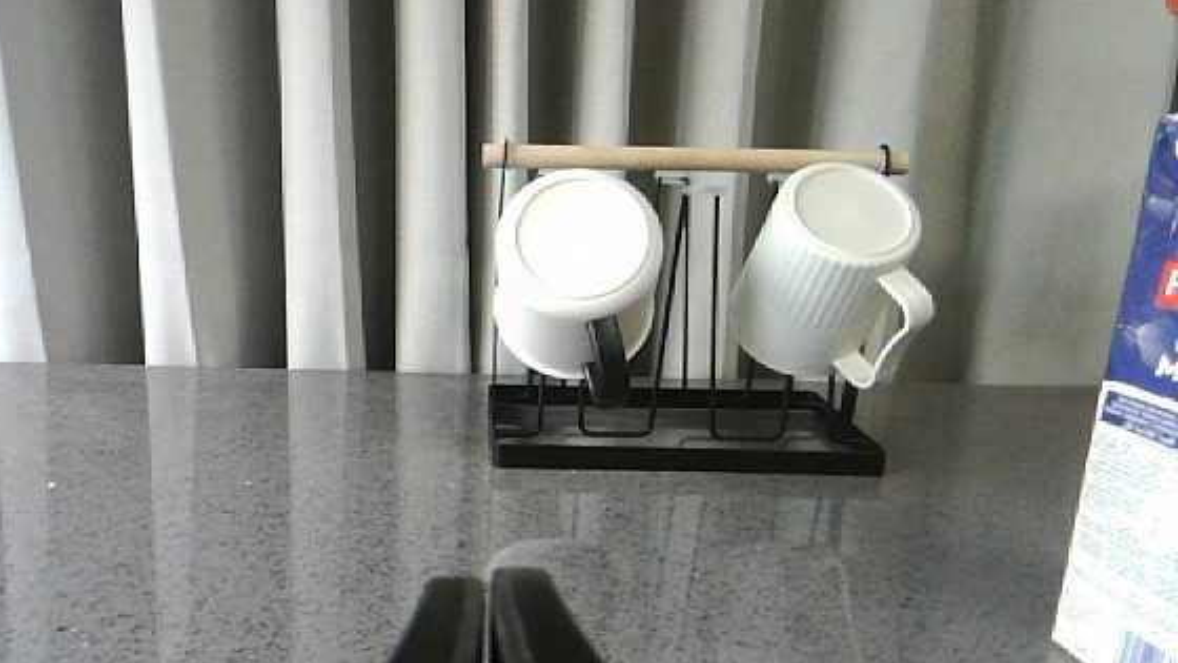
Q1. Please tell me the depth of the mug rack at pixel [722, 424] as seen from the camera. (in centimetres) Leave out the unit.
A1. 66.5

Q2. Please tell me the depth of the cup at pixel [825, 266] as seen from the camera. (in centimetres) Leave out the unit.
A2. 53.2

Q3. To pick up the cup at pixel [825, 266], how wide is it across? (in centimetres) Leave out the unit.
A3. 9.8

